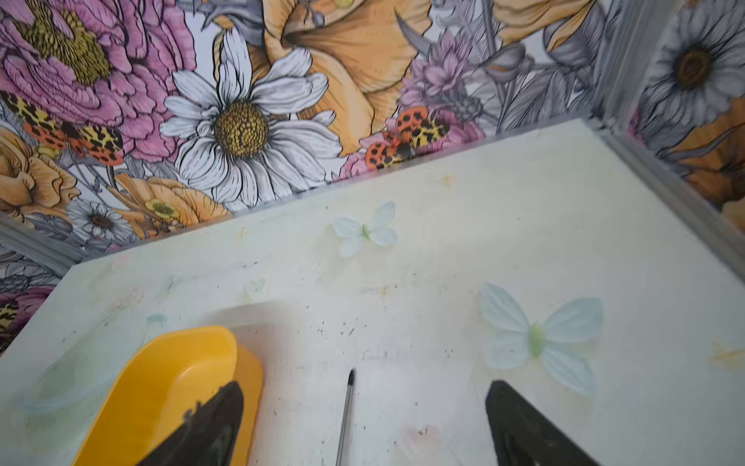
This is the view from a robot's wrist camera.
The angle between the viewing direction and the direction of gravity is 43 deg.
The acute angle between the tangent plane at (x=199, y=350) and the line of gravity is 9 deg.
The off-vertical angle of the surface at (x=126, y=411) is 5 deg.
